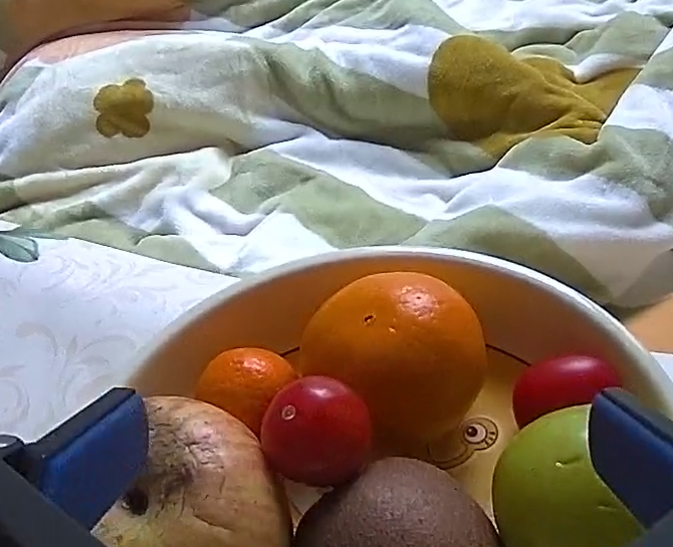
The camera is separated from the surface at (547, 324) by 24.4 cm.
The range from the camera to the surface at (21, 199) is 68.6 cm.
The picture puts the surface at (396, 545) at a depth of 18.4 cm.
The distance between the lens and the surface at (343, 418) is 20.0 cm.
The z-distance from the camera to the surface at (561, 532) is 18.1 cm.
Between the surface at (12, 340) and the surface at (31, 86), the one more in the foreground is the surface at (12, 340).
